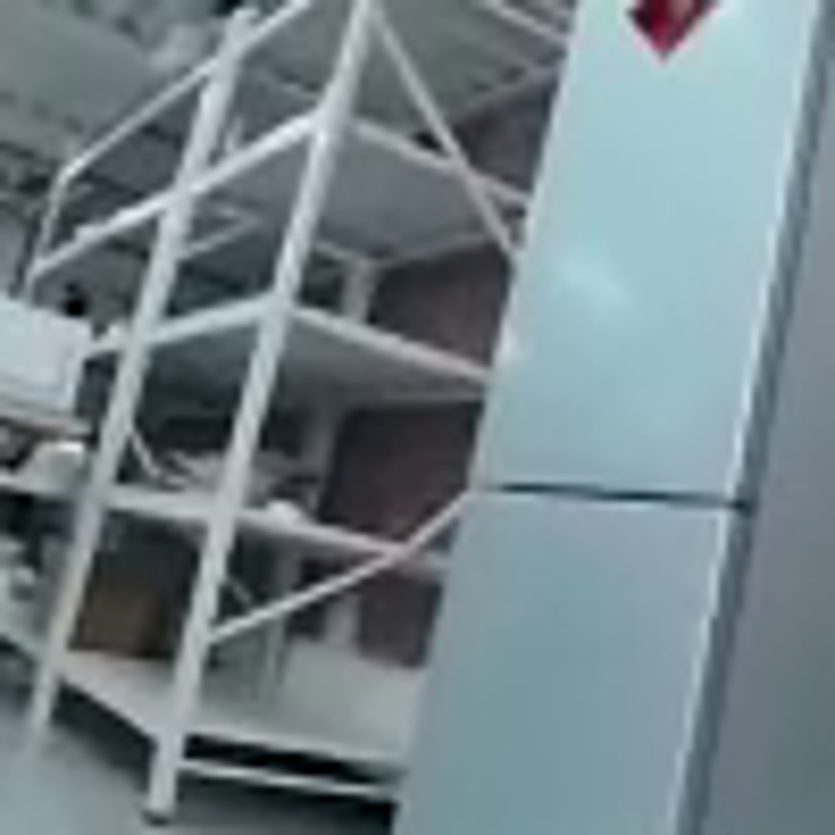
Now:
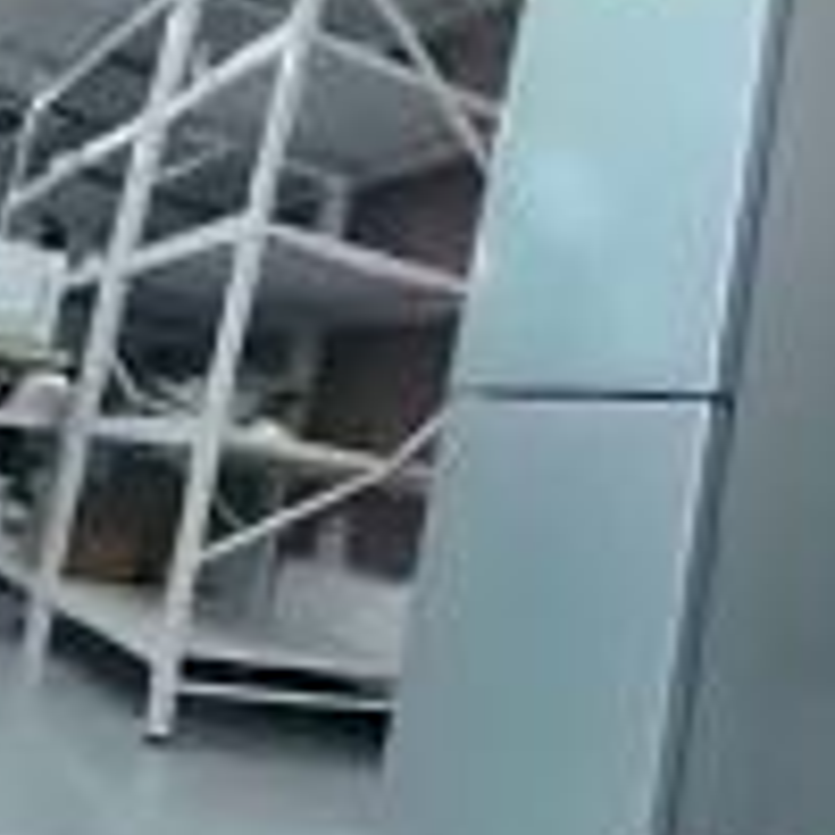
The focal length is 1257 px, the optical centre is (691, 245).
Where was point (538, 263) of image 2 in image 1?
[563, 355]
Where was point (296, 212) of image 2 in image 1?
[320, 293]
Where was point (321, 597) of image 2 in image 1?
[331, 681]
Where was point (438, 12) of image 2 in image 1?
[468, 98]
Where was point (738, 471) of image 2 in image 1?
[758, 576]
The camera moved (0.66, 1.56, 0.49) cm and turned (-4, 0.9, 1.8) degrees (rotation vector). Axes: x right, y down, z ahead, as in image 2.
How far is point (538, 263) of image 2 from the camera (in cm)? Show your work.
Same point in image 1: (563, 355)
Lens distortion: small
Without the rotation = (563, 355) rotated by (4, -0.9, -1.8) degrees = (546, 271)
Parallax in x = 546 − 538 = 8 px, too small to triangulate
Depth by eye ≈ 163.4 cm
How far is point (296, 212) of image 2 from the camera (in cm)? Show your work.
Same point in image 1: (320, 293)
Lens distortion: too large to triangulate
Depth by eye ≈ 359.0 cm
